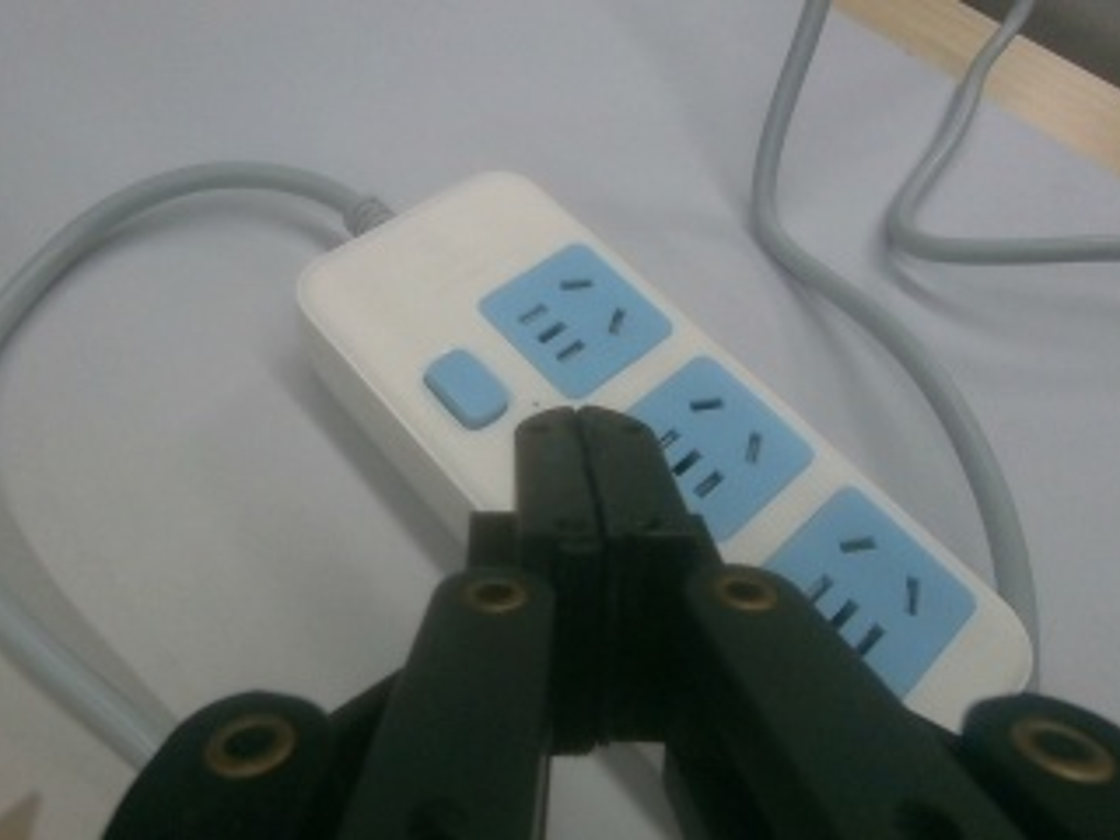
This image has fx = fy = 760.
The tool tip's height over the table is 0.07 meters.
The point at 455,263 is 0.03 meters above the table.
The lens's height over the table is 0.17 meters.
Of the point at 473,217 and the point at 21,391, the point at 21,391 is lower.
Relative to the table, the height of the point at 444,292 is 0.03 meters.
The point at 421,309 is 0.03 meters above the table.
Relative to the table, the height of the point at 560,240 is 0.03 meters.
